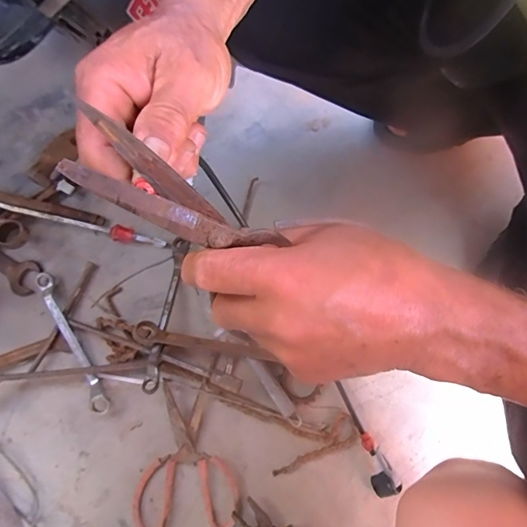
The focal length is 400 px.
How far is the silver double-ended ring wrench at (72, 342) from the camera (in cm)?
58.0
